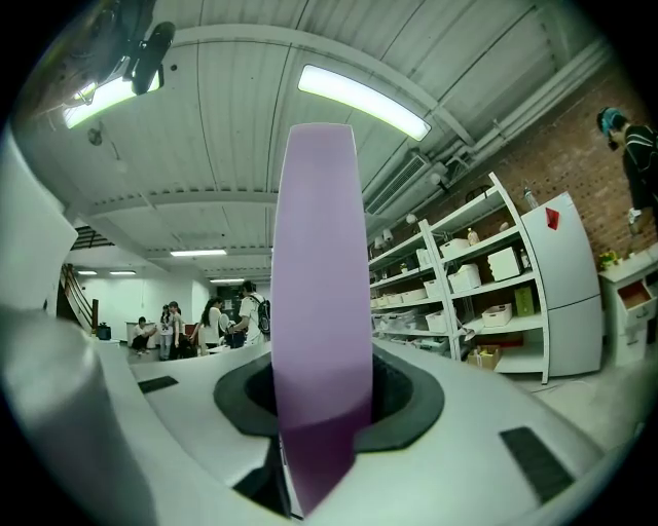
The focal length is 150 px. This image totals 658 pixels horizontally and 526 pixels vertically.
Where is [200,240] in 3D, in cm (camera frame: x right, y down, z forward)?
(-306.3, -48.4, 306.5)

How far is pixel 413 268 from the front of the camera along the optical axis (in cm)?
212.7

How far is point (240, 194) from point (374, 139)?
200.8 cm

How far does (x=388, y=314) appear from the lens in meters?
2.409

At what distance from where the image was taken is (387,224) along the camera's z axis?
3.379 metres

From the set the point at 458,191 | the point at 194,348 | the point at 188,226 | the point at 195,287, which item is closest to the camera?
the point at 458,191

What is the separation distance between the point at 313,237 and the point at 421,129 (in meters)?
1.839

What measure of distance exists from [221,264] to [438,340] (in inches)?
232.76

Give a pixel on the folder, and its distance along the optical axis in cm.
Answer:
[319, 299], 7.2 cm

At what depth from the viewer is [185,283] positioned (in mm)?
3935

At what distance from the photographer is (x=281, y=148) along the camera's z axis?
1.580 metres

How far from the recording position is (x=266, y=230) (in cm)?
332.0

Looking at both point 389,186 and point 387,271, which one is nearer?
point 389,186

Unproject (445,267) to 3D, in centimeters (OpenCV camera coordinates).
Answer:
(146.4, 8.1, 170.6)

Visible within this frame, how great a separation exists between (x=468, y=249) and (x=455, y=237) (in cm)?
79.8

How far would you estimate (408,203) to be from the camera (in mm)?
2485

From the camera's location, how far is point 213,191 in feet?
6.163

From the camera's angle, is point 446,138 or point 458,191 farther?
point 458,191
